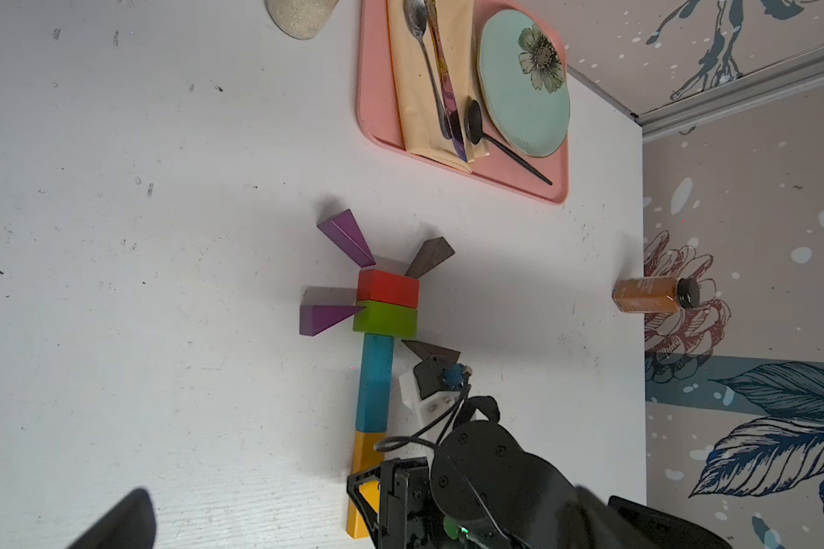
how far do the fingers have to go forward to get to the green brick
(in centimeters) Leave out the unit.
29.1
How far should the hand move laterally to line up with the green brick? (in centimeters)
3.0 to the right
